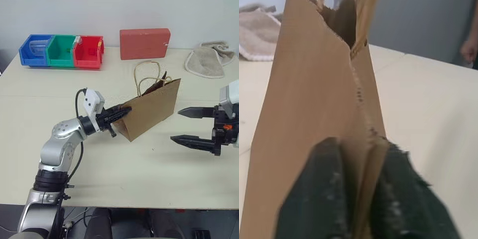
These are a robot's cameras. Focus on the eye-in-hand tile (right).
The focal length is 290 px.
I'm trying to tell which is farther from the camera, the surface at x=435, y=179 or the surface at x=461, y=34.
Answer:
the surface at x=461, y=34
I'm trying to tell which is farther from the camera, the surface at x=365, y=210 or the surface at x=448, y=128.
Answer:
the surface at x=448, y=128
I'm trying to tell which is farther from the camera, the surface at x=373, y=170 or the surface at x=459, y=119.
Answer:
the surface at x=459, y=119
